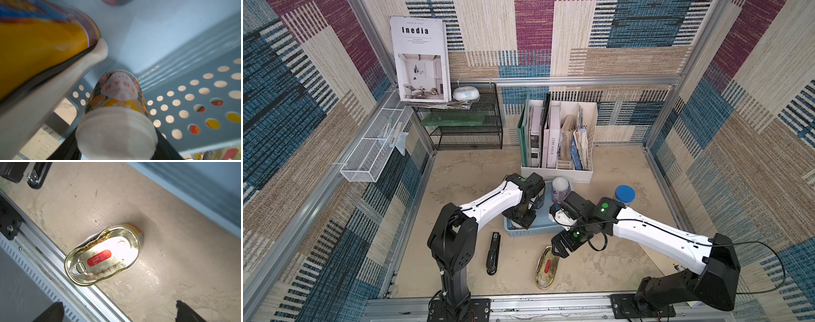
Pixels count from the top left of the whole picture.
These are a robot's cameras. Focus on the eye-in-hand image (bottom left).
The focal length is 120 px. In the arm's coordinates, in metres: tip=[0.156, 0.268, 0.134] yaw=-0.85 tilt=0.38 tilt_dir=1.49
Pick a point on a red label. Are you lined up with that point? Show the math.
Red label: at (104, 255)
Spot straight below the gripper: (139, 258)
Offset right in the image: about -0.052 m
Offset up in the image: about 0.012 m
Image right, in the arm's axes = (cos(yaw), sin(yaw)) = (cos(-0.85), sin(-0.85)) = (0.660, -0.751)
Image up, in the arm's axes = (-sin(yaw), cos(yaw)) = (0.751, 0.660)
Move = offset right * image right + offset up * image up = -0.052 * (0.660, -0.751) + 0.012 * (0.751, 0.660) = (-0.025, 0.047) m
New position = tip + move = (0.156, 0.268) + (-0.025, 0.047) = (0.131, 0.315) m
Distance to move = sqrt((-0.025)^2 + 0.047^2) = 0.053 m
Lined up (within 0.02 m)? 0.053 >= 0.02, so no
